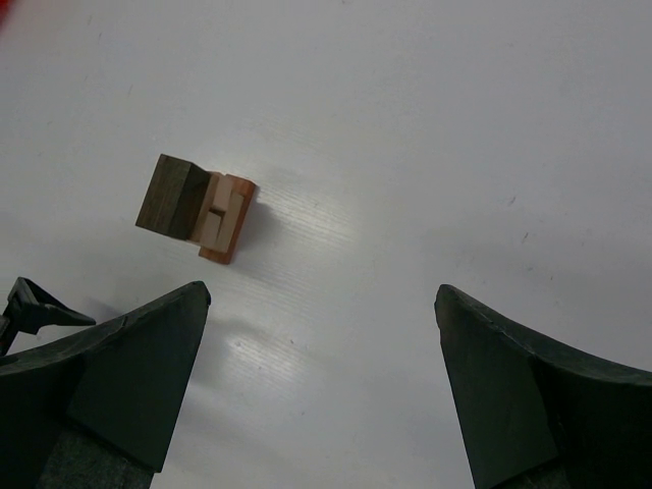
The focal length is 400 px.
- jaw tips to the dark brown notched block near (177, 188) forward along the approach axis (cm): 14.4
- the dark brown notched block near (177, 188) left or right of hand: left
